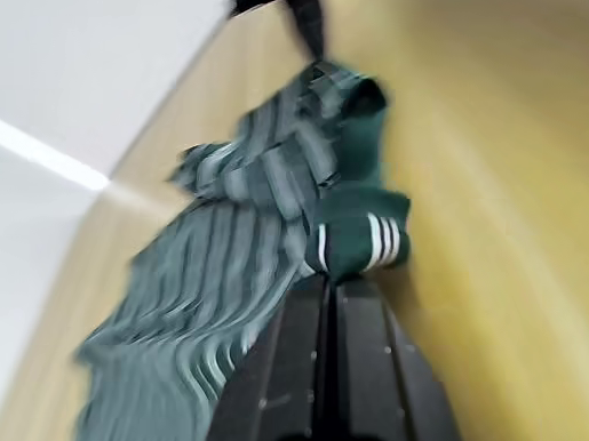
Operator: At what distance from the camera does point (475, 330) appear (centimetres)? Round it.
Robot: Roughly 12 centimetres
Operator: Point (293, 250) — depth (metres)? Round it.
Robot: Roughly 0.18 metres
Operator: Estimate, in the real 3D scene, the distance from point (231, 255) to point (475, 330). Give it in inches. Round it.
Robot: Roughly 6 inches
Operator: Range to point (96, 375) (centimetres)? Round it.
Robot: Roughly 31 centimetres
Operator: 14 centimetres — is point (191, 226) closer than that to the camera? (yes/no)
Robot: No
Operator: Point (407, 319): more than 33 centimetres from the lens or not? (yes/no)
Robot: No
